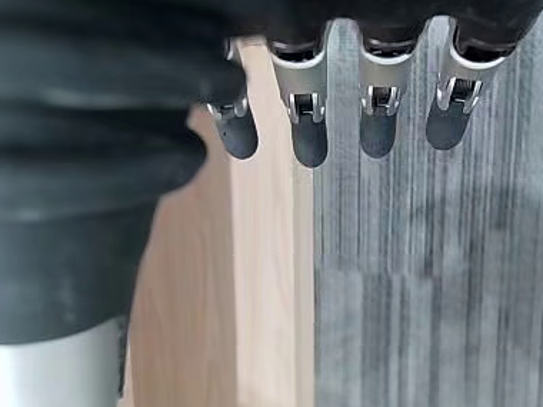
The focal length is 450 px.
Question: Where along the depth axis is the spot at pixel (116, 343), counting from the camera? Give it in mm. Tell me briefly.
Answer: The spot at pixel (116, 343) sits 60 millimeters from the camera.

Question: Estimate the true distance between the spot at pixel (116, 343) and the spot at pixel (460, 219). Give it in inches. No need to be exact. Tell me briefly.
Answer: Going straight from the spot at pixel (116, 343) to the spot at pixel (460, 219) covers 24 inches.

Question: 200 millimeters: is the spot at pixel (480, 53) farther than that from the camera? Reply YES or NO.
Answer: NO.

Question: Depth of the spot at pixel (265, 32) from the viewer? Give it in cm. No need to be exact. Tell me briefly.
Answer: The spot at pixel (265, 32) is at a depth of 6 centimeters.

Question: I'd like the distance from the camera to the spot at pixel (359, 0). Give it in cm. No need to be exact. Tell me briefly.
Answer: Looking through the camera, the spot at pixel (359, 0) is about 7 centimeters away.

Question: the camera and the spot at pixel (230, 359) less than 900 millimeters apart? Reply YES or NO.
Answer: YES.

